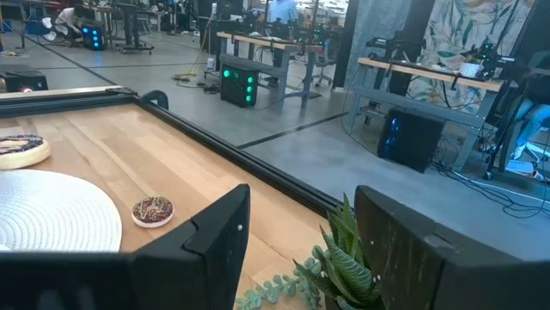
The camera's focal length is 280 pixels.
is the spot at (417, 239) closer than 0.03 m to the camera no
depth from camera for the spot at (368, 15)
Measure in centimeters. around 428.2 cm
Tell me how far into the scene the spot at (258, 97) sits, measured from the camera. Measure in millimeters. around 3711 mm
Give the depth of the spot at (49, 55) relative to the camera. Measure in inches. around 163.7 in
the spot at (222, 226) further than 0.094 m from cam no
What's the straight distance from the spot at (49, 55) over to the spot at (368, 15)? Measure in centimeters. around 486.9 cm
